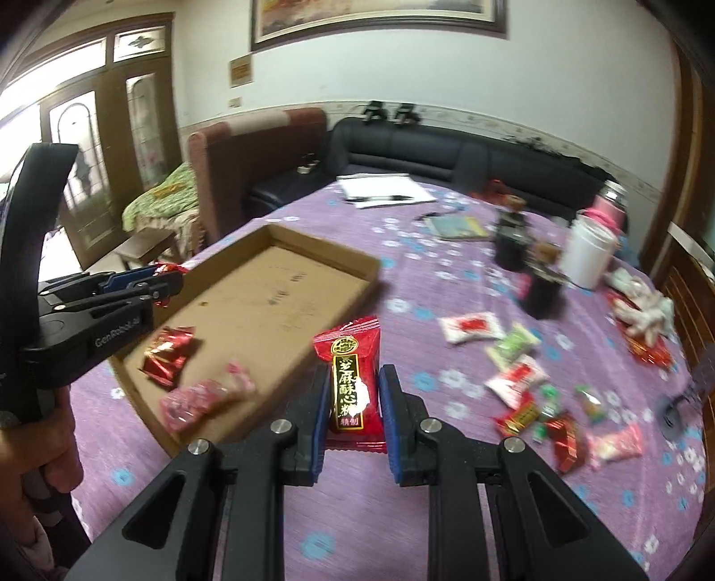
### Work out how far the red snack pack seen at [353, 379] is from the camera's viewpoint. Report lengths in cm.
Around 10.9 cm

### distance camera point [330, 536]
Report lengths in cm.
Around 14.0 cm

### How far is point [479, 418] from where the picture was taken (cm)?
Around 21.3 cm

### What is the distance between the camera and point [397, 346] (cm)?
Around 27.7 cm

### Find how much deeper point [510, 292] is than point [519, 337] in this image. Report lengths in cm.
Around 8.3 cm

